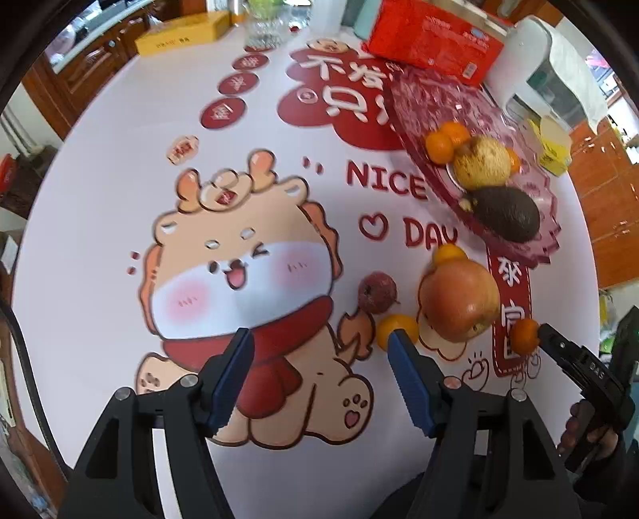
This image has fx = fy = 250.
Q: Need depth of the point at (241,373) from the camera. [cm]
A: Around 9.3 cm.
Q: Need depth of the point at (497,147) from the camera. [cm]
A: Around 18.3 cm.
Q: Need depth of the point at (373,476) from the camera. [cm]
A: Around 16.6 cm.
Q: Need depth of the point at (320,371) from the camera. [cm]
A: Around 18.5 cm.
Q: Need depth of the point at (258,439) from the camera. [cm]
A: Around 16.3 cm.
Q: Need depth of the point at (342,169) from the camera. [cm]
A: Around 23.2 cm.
